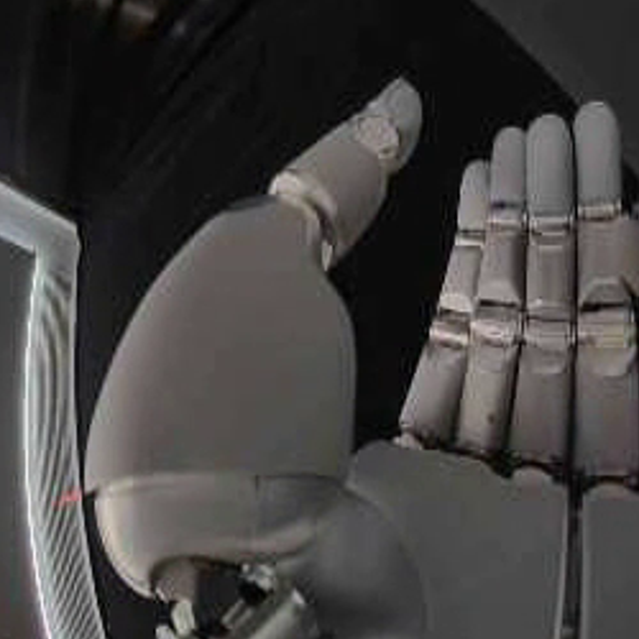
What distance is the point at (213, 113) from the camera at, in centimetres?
approx. 107.3 cm

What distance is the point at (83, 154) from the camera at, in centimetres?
approx. 140.5 cm

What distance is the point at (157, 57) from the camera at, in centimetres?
approx. 119.3 cm

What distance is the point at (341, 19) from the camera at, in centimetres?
approx. 85.9 cm

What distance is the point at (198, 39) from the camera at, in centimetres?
approx. 118.4 cm

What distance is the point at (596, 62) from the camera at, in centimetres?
approx. 19.4 cm

